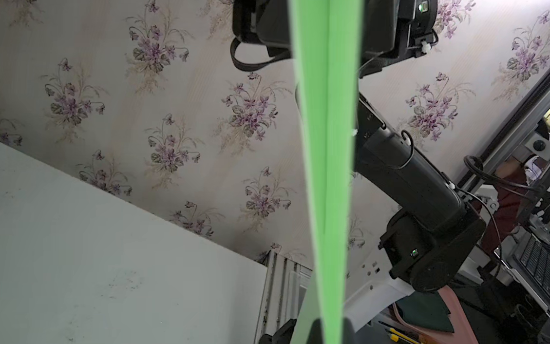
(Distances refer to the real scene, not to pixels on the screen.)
point-to-point distance the spot at (28, 9)–the spot at (462, 21) ... 82.6 centimeters
the spot at (76, 338)/the spot at (224, 34) farther from lens ... the spot at (224, 34)
the spot at (462, 21) camera depth ... 57.3 centimeters
sensor-to-spot at (46, 288) distance ... 58.5 centimeters
